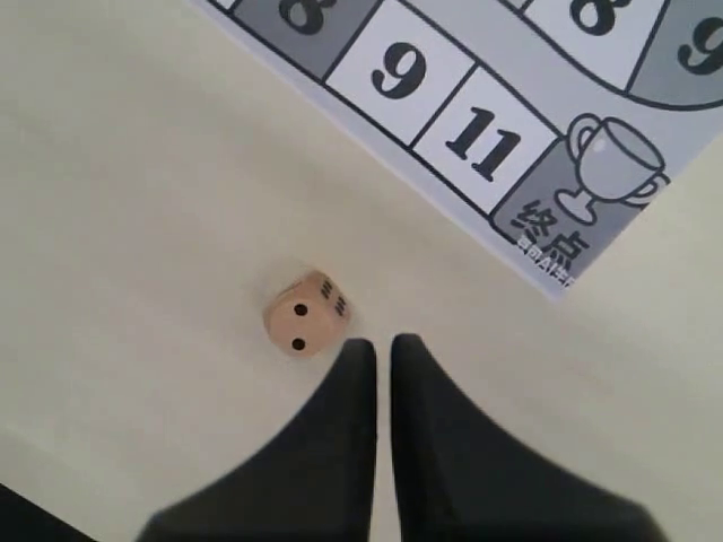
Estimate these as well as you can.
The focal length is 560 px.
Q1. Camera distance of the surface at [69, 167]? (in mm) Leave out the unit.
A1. 251

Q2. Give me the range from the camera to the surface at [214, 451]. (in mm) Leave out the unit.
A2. 282

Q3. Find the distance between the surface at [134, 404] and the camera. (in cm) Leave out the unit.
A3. 27.7

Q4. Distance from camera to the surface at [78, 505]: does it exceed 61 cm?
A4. no

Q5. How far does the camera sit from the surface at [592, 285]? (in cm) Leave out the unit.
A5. 24.9

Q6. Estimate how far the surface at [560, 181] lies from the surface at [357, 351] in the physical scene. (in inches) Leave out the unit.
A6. 6.5

